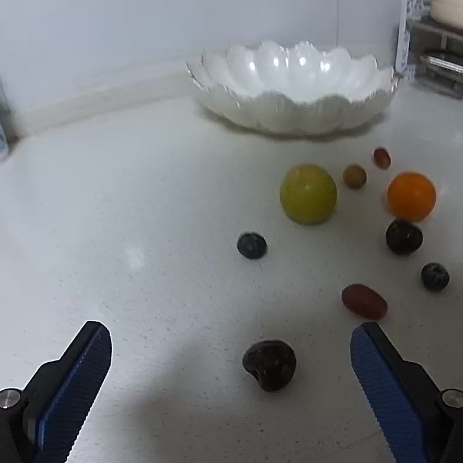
Suppose wrapping paper unrolled sideways across the frame reached the blueberry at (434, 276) first and the dark cherry at (268, 361) second. Which edge, left or right, did it start at?
Right
Reading the objects left to right like words in a sentence, does the dark cherry at (268, 361) come after or before the blueberry?
Before
